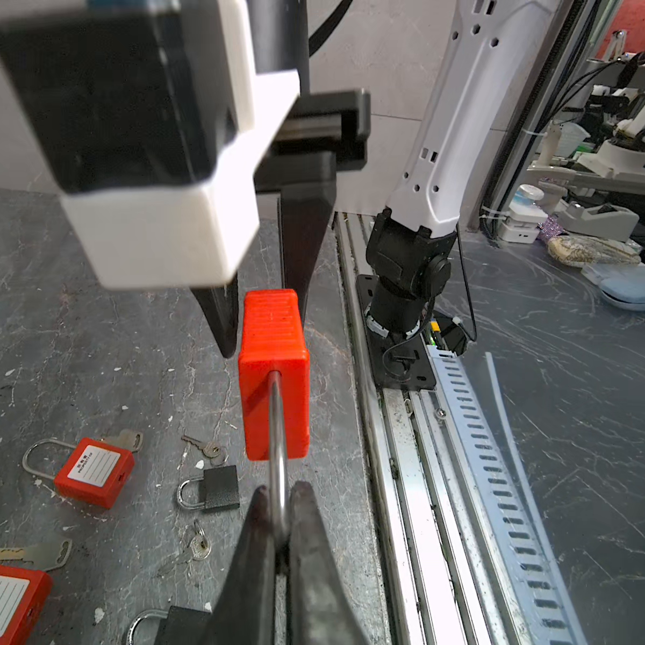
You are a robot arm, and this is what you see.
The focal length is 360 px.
Question: What is the real-world size of the dark padlock @ (217, 482) at its longest?
Answer: approximately 5.3 centimeters

Question: Length of the straight line joining the key @ (49, 554) and the red safety padlock @ (92, 475)?
Answer: approximately 5.2 centimeters

